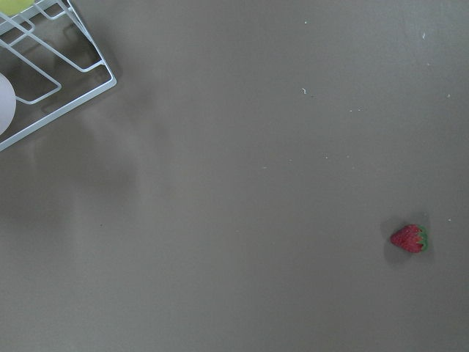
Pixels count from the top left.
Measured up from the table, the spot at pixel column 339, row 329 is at 0 inches.
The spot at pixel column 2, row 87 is 3 inches above the table.
